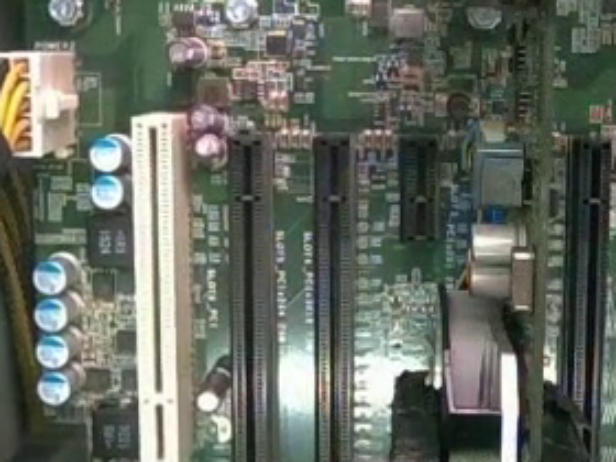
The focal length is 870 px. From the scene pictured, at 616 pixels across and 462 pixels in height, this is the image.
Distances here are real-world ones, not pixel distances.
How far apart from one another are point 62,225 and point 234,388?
58 millimetres

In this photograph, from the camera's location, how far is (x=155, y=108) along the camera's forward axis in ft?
0.707

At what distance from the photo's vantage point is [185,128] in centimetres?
21.2

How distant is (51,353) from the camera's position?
22.2 cm

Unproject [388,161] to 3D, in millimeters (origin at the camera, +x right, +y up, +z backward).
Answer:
(20, 17, -211)

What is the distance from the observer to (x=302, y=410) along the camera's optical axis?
0.224m

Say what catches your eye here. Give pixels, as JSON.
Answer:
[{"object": "gpu", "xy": [480, 309]}]

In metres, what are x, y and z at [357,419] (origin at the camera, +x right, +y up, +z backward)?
(0.013, -0.047, -0.223)

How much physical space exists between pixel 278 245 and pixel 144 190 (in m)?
0.035

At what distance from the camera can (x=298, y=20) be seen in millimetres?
207

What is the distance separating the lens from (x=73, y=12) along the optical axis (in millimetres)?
212

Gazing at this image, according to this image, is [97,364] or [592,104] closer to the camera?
[592,104]

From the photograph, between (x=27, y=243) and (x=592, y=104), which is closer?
(x=592, y=104)

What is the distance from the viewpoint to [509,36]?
200mm

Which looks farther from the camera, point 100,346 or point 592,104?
point 100,346

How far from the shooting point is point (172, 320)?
0.214m

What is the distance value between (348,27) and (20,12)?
79mm
